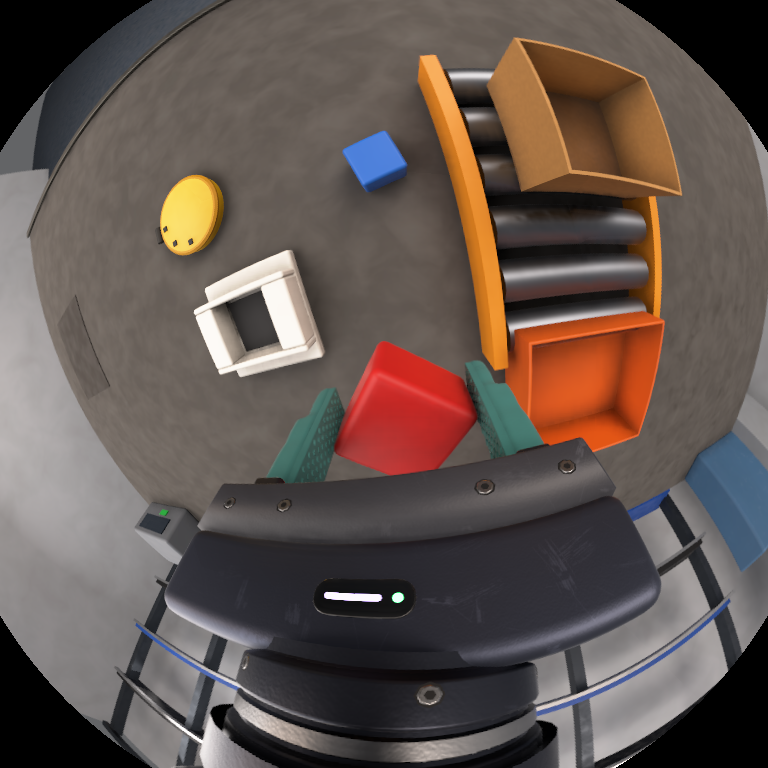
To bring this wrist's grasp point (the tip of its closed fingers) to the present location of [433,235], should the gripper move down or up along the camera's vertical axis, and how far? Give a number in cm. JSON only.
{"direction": "up", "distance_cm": 16.9}

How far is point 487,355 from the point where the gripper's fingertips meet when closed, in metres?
0.191

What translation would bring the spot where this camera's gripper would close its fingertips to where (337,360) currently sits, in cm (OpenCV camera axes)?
(-7.1, -3.4, 19.6)

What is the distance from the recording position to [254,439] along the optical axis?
431 millimetres

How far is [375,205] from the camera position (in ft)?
0.836

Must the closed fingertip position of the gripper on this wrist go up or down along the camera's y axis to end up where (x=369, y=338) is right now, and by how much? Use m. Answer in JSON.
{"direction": "up", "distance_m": 0.060}

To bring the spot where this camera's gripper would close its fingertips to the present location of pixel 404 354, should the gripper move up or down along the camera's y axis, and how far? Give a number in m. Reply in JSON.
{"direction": "up", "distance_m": 0.018}

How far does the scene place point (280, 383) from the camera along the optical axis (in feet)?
1.220

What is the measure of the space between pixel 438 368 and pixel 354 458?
0.062 meters

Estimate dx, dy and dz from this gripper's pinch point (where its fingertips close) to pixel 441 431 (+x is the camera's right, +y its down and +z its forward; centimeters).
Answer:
(1.5, 1.7, -3.7)

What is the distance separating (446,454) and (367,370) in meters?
0.054

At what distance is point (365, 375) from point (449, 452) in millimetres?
53

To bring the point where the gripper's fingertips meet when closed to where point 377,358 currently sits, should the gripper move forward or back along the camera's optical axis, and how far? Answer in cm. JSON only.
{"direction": "back", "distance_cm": 3.6}

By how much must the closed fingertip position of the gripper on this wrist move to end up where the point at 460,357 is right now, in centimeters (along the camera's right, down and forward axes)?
(8.7, -3.7, 18.2)

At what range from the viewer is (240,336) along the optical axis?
321mm

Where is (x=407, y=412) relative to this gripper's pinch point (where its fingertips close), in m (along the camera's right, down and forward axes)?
(0.000, 0.008, -0.041)

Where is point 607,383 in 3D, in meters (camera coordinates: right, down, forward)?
(0.346, -0.001, 0.318)

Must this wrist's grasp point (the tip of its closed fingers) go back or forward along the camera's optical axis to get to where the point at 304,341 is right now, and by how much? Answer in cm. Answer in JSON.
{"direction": "forward", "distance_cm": 13.4}

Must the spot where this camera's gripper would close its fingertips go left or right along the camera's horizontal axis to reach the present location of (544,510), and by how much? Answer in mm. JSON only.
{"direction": "right", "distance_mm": 22}

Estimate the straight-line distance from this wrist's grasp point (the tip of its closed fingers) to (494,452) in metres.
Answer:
0.071
